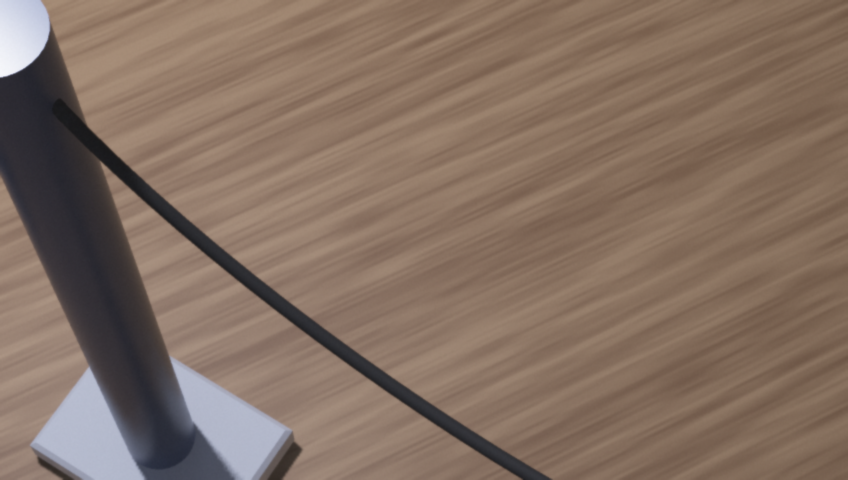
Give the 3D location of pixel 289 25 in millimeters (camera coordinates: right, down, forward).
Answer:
(-60, -95, 839)

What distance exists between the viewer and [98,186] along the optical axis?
0.537 metres

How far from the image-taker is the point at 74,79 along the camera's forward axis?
828 millimetres

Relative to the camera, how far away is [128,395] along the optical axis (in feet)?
2.174

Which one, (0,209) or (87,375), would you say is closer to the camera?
(87,375)

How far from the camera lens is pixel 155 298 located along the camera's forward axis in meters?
0.784

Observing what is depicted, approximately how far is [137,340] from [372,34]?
0.834 ft

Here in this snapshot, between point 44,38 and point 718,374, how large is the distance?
1.254 feet

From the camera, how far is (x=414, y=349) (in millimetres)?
773

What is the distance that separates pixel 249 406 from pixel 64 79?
0.929 ft

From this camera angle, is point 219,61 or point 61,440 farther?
point 219,61

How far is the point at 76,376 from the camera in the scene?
0.769 m

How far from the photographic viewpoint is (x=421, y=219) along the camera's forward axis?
0.798 m

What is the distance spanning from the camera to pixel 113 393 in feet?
2.175

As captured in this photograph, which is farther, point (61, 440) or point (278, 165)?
point (278, 165)

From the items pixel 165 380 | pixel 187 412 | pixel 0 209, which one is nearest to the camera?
pixel 165 380

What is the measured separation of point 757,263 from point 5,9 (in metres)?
0.405

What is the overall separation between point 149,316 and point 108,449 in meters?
0.130

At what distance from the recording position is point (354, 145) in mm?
813

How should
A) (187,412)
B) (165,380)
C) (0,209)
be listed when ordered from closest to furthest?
(165,380) < (187,412) < (0,209)

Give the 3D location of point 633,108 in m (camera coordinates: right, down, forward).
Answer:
(0.091, -0.057, 0.820)

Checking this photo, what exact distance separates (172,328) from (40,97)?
0.308m

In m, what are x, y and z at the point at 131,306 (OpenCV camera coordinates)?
(-0.093, 0.021, 0.606)
